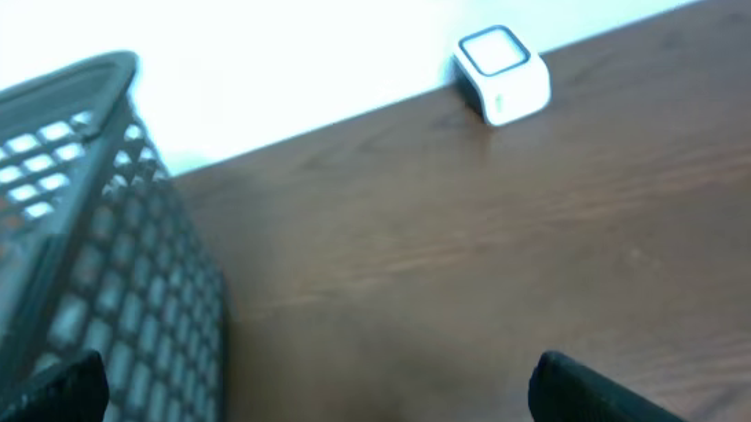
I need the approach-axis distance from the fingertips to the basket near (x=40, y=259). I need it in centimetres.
Approx. 8.8 cm
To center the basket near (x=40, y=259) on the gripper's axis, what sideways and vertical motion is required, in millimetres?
114 mm left, 25 mm down
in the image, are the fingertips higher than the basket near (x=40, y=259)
No
